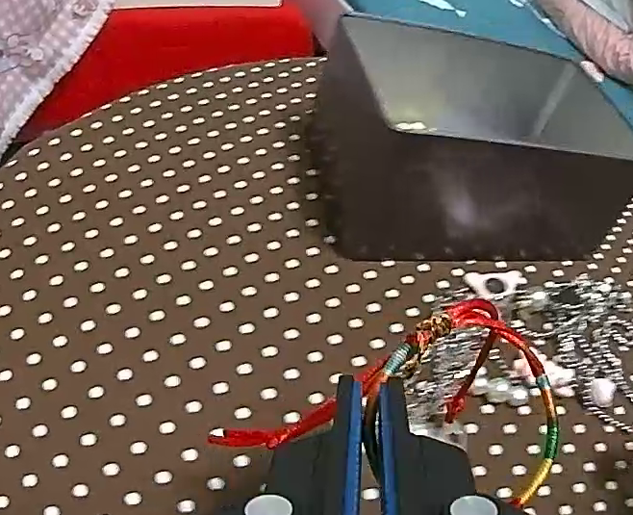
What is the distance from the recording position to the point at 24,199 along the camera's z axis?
0.228m

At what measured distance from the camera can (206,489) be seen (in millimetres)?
169

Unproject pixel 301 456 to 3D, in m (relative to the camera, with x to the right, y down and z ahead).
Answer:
(-0.003, 0.033, 0.094)

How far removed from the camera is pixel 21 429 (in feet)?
0.543

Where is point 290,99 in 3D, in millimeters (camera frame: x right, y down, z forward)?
(-15, -87, 320)

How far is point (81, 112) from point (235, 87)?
0.967 metres

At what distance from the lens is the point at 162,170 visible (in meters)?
0.259

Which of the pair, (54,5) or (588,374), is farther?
(54,5)

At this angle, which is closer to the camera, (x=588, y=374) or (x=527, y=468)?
(x=527, y=468)

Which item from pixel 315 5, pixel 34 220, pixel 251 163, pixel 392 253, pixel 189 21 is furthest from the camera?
pixel 315 5

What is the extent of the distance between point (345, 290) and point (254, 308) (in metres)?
0.039

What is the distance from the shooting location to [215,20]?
1.130m

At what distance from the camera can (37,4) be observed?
0.926m

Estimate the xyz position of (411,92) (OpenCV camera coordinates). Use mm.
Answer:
(49, -86, 299)

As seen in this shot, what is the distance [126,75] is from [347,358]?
108.3 centimetres

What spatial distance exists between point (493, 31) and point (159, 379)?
1.235 meters

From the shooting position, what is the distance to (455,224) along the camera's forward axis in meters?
0.243

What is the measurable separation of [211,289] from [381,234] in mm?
72

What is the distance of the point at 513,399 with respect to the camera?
0.701ft

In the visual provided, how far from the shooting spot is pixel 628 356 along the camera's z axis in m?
0.246

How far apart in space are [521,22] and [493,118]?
1.163 metres

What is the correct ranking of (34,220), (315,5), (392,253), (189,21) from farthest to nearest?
(315,5) → (189,21) → (392,253) → (34,220)

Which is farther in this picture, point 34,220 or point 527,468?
point 34,220
